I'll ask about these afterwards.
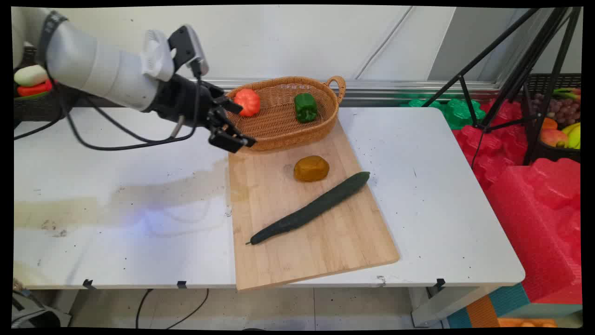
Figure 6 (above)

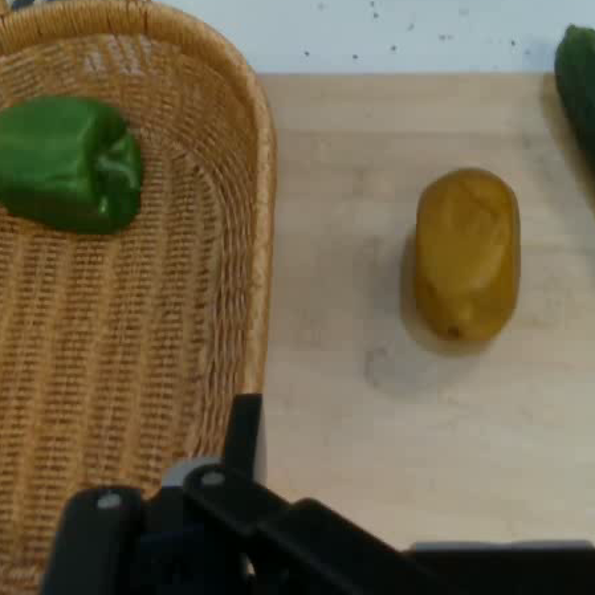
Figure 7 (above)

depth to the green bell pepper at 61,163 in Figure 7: 17.2 inches
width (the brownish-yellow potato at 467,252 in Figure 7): 2.0 inches
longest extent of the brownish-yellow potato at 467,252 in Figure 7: 3.5 inches
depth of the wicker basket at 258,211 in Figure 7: 15.1 inches
